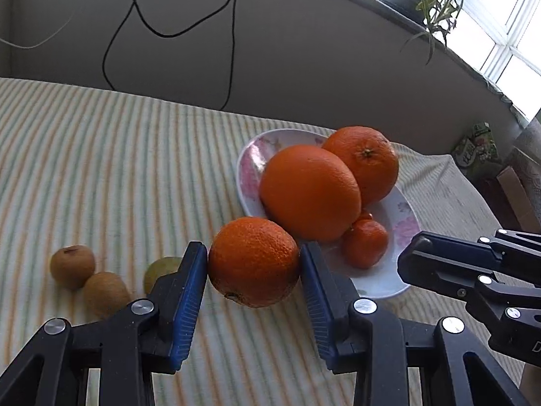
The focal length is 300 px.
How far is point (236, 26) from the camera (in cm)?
45.9
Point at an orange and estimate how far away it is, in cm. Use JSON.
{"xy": [254, 267], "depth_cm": 10.4}
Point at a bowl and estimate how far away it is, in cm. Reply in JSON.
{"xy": [382, 283], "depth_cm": 19.4}
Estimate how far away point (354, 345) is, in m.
0.068
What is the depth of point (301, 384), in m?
0.141
